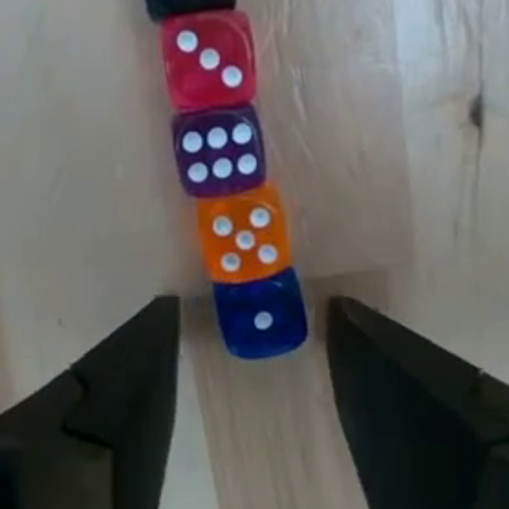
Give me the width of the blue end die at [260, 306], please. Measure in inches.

0.6

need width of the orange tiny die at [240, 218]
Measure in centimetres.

1.4

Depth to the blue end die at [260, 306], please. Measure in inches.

3.8

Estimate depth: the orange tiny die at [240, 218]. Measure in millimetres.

94

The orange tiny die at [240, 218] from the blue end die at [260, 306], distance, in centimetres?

1.5

